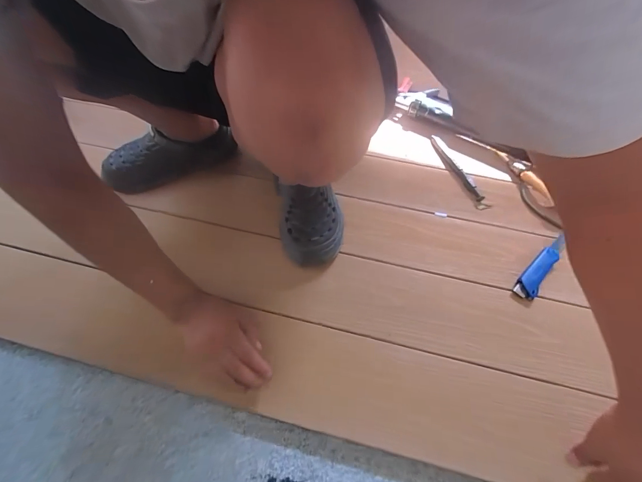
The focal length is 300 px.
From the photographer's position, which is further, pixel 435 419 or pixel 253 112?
pixel 435 419

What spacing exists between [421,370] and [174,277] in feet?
1.348

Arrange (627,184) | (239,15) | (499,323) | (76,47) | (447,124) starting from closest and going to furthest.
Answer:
(239,15)
(627,184)
(76,47)
(499,323)
(447,124)

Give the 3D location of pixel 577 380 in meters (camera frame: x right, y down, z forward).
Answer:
(0.386, 0.210, 0.450)

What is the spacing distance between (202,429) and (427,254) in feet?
1.585

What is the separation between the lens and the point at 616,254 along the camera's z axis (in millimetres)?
245

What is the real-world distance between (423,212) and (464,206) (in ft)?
0.327

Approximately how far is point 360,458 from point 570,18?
19.90 inches

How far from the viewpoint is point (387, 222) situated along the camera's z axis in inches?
24.12

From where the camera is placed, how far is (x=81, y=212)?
363 millimetres

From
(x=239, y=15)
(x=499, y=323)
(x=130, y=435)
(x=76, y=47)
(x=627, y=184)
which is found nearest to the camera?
(x=239, y=15)

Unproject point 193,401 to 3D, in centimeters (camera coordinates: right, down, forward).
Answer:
(-19.1, 24.1, 44.7)

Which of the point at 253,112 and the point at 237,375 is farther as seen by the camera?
the point at 237,375

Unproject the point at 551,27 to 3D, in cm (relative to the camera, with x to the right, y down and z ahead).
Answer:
(12.5, -11.6, 16.3)

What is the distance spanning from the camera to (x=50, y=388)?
45.7 centimetres

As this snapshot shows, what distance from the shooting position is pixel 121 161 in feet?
2.047

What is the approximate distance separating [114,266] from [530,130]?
461mm

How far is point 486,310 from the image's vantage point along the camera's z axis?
53.6 centimetres

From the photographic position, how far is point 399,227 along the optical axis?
61.3cm

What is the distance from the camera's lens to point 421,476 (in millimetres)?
412

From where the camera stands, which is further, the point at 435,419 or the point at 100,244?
the point at 435,419

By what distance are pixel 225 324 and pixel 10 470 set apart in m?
0.336

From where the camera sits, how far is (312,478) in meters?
0.406
